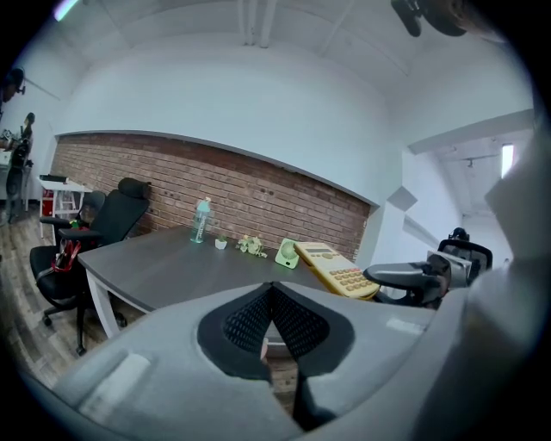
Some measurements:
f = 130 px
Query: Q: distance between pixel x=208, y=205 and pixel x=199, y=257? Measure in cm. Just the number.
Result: 31.2
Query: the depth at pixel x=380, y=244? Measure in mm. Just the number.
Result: 1075
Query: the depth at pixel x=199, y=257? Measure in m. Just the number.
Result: 0.555
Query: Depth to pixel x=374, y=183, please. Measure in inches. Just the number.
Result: 42.0
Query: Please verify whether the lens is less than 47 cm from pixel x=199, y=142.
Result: No.
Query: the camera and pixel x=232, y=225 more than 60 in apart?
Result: No.
